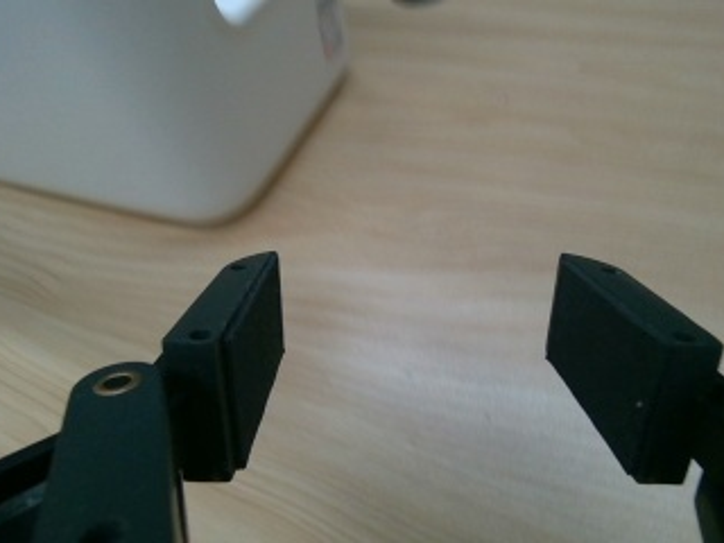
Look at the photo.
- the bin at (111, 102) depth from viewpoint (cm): 19.5
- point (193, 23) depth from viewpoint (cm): 18.2
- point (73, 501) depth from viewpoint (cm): 5.0
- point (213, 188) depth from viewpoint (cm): 22.8
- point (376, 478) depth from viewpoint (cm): 17.0
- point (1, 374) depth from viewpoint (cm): 22.0
